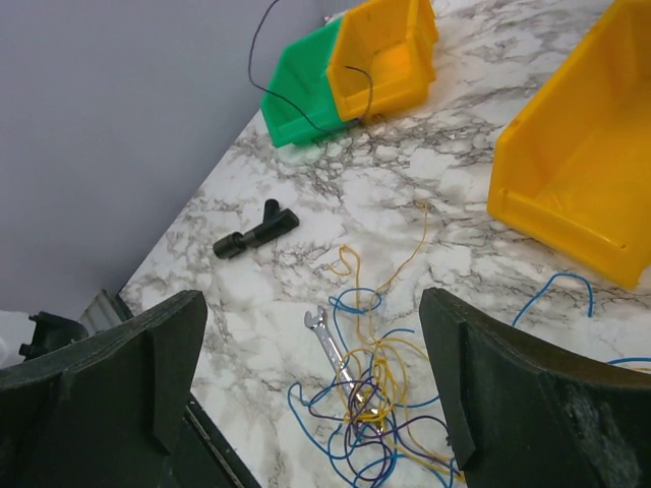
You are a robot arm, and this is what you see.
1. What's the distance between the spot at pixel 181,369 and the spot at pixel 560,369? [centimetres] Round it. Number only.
10
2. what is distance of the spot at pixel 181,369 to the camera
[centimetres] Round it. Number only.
12
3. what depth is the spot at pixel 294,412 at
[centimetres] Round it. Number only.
37
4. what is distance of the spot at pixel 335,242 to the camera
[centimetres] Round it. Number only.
46
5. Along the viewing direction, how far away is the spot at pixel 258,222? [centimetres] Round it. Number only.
57
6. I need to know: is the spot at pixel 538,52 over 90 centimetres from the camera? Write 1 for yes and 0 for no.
0
